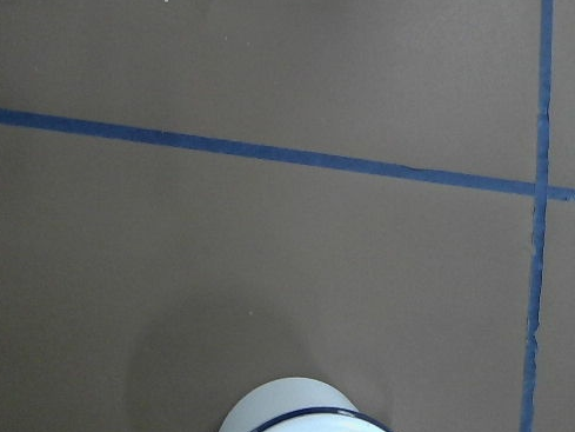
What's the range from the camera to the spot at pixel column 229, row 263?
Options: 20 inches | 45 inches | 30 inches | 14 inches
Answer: 14 inches
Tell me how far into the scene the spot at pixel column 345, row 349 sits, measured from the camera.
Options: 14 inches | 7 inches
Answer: 14 inches
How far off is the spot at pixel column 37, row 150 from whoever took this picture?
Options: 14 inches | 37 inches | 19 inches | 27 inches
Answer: 14 inches
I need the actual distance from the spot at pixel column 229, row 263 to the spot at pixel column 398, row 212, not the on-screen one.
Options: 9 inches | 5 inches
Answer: 5 inches
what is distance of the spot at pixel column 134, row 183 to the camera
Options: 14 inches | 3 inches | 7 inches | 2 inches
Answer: 14 inches
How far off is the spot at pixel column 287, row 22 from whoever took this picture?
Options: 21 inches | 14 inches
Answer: 14 inches
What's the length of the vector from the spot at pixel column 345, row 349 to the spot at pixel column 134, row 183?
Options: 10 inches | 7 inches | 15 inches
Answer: 7 inches
